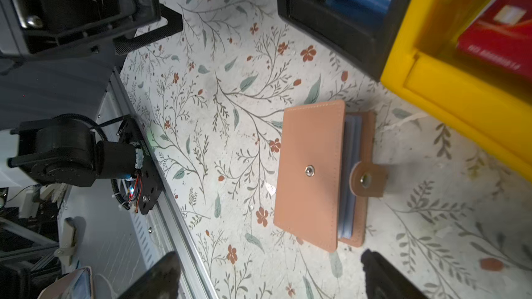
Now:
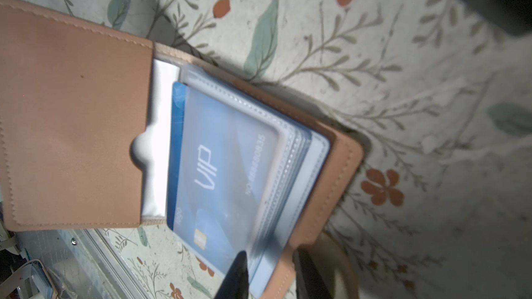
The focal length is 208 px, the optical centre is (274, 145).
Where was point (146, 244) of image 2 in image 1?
[218, 216]
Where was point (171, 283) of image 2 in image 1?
[229, 245]
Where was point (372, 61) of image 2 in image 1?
[354, 99]
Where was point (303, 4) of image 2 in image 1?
[329, 81]
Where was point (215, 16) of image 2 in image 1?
[294, 85]
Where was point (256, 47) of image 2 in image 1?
[310, 96]
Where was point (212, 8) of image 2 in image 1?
[293, 82]
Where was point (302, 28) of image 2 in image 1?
[329, 89]
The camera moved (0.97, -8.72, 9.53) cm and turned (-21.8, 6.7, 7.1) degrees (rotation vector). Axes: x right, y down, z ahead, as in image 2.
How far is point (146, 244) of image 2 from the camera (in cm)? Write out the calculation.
In image 1: (218, 216)
Lens distortion: small, but non-square pixels can throw off triangulation
Estimated depth: about 17.6 cm
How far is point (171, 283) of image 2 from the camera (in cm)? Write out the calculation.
In image 1: (229, 245)
Lens distortion: small, but non-square pixels can throw off triangulation
Estimated depth: about 17.3 cm
